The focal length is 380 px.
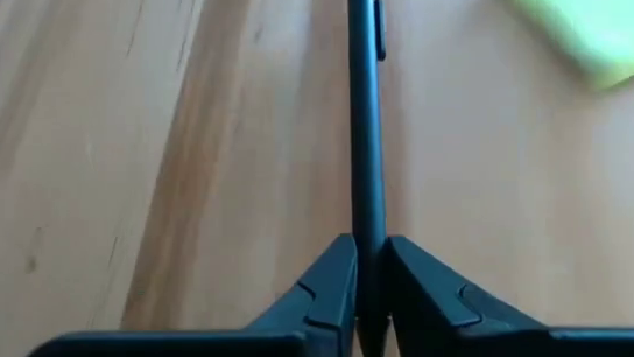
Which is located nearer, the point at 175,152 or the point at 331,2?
the point at 175,152

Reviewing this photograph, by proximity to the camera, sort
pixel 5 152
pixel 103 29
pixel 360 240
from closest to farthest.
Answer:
pixel 360 240
pixel 5 152
pixel 103 29

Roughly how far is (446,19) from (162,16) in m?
0.120

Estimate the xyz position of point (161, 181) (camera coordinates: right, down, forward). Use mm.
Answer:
(-52, 1, 131)

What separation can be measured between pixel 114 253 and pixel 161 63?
0.073 meters

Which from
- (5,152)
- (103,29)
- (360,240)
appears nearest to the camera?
(360,240)

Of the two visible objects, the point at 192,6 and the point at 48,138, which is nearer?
the point at 48,138

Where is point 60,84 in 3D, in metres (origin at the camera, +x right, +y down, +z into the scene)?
(-0.093, -0.034, 0.143)

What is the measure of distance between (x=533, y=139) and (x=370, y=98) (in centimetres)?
7.6

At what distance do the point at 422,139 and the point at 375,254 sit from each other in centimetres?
6.1

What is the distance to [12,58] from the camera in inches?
5.73

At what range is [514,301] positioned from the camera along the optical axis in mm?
122

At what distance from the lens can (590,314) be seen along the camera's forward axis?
4.77 inches

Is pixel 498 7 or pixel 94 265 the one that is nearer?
pixel 94 265

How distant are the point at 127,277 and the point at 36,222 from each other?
0.035 metres

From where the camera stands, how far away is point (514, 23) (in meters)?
0.167

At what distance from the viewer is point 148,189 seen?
0.130 meters

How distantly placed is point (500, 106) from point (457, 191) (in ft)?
0.143

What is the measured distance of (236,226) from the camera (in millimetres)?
127

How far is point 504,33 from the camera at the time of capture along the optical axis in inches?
6.47

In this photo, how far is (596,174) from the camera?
0.141m

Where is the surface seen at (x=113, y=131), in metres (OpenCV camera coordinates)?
(-0.071, -0.017, 0.137)

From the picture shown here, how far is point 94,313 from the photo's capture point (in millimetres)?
115
